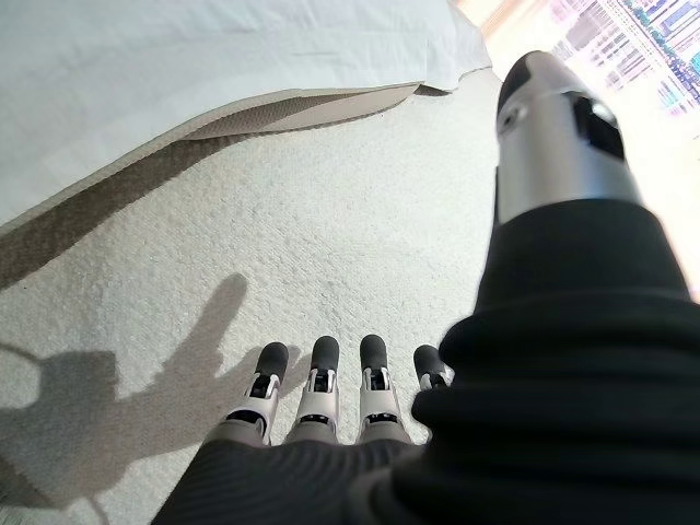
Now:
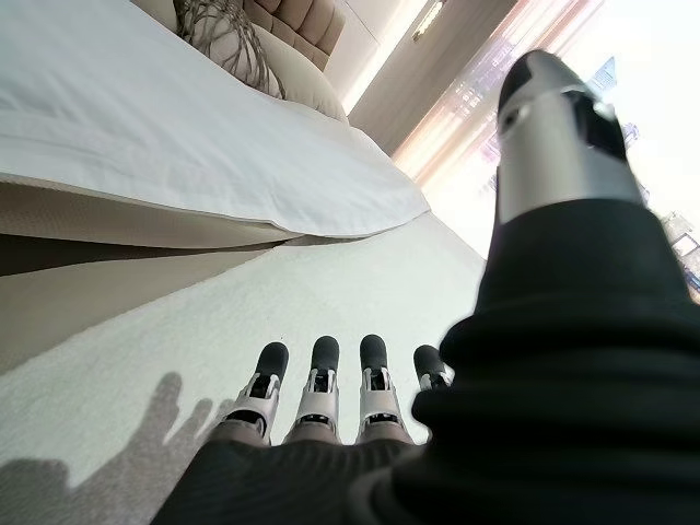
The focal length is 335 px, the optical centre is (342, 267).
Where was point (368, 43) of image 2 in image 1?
out of view
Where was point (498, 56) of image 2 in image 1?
out of view
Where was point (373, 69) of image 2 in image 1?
out of view
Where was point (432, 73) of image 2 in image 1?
out of view
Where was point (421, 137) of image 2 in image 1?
out of view
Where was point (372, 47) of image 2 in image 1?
out of view
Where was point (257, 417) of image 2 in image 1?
on the gripper
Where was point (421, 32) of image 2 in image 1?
out of view
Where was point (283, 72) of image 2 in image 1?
out of view
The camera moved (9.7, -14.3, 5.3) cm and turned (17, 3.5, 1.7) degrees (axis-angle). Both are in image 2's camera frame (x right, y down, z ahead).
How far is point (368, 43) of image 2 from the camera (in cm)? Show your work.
In image 1: out of view, so can't triangulate
Depth ~ 207.7 cm
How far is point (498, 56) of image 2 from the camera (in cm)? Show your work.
In image 1: out of view, so can't triangulate
Depth ~ 228.9 cm
